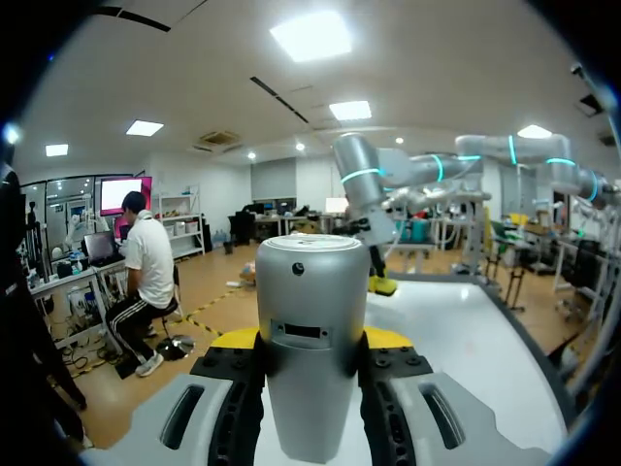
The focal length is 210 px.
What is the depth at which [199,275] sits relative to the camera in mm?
3040

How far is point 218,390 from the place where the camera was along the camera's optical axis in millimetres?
49

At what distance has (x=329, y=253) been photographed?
0.239 feet

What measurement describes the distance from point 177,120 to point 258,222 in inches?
139.83

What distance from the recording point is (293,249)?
0.244 feet

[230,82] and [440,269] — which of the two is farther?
[440,269]

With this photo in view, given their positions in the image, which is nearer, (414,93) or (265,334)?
(265,334)

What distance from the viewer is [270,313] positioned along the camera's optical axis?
0.254ft

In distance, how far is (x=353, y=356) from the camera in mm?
81

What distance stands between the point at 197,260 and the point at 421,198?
4.26 meters

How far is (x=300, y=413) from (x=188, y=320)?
216.0cm

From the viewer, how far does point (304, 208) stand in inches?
201.80

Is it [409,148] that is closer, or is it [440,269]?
[440,269]

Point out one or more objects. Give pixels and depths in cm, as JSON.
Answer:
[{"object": "whiteboard", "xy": [456, 340], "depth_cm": 33.2}, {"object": "inspection probe", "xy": [309, 292], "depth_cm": 7.1}, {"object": "eraser", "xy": [380, 285], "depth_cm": 50.1}]

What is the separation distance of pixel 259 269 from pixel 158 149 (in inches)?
205.70

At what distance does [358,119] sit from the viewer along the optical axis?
3242 millimetres

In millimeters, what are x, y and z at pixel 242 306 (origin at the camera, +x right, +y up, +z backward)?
(-817, -735, -2108)

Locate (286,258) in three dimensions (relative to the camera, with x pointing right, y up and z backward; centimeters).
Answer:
(-1.0, -0.7, -7.3)
